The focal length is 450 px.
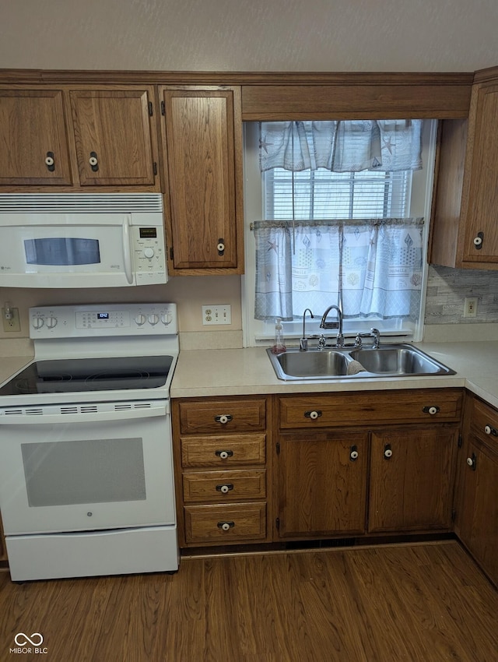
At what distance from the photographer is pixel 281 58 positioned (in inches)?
86.2

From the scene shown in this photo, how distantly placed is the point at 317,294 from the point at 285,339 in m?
0.30

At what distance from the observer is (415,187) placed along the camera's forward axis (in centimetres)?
235

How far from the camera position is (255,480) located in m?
2.03

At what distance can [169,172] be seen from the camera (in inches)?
77.5

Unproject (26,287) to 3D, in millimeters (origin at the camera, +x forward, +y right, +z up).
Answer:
(2137, -1063, 207)

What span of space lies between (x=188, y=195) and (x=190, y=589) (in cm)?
173

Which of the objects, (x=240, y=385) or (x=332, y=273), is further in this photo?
(x=332, y=273)

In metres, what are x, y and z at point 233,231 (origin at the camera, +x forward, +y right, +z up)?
(2.05, -0.07, 0.46)

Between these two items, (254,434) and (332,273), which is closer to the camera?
(254,434)

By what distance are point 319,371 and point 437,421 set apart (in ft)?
2.08

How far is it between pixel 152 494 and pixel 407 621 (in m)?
1.15

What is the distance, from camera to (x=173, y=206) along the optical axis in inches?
78.9

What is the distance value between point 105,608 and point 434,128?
2686 millimetres

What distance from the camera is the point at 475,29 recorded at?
2217 mm

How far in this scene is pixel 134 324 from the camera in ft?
7.58

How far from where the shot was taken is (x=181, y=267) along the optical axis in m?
2.07

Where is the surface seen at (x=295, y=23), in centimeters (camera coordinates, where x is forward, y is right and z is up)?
(216, 22, 149)

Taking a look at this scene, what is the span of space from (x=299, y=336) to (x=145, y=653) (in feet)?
5.15

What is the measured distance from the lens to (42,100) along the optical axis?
185 centimetres
